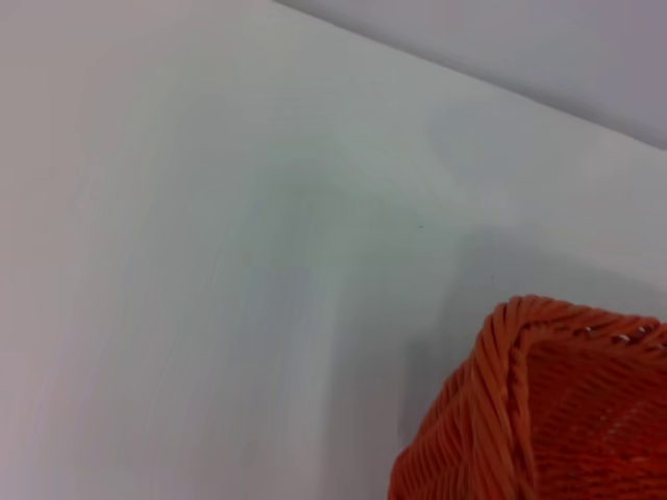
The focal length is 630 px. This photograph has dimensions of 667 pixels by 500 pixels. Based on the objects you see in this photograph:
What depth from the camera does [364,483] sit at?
1.024ft

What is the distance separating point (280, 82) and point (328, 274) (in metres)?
0.132

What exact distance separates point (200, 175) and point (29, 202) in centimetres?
8.7

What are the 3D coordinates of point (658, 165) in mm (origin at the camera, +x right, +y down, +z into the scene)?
(251, -66, 485)

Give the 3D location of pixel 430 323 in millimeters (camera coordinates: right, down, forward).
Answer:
(60, 41, 364)

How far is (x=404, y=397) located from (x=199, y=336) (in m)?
0.113

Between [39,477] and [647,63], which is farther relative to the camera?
[647,63]

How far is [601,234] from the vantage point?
435 millimetres

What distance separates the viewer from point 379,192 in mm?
391

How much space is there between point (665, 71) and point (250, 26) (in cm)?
28.0

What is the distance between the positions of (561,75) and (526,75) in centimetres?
2.4

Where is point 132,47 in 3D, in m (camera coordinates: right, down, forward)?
(-0.112, -0.120, 0.372)

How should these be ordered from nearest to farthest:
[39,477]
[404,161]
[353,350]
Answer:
[39,477] → [353,350] → [404,161]

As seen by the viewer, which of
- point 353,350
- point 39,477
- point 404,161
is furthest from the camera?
point 404,161

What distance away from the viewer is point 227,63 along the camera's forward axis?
1.288 feet

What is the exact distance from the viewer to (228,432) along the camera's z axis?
0.987 feet

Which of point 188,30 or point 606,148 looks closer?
point 188,30

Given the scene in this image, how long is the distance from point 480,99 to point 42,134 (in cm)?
29.1

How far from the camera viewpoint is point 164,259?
0.325 m

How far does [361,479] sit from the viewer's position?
0.312m

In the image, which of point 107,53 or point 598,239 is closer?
point 107,53

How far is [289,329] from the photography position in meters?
0.333

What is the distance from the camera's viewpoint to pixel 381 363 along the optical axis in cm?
34.3
